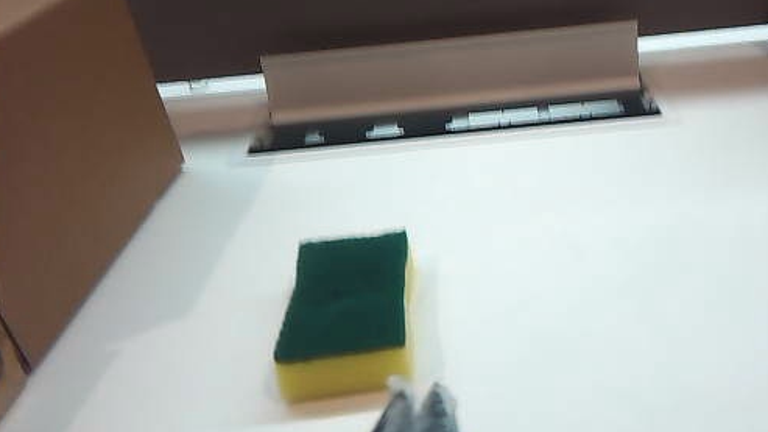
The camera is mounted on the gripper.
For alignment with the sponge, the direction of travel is left.
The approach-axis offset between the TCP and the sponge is 0.196 metres.
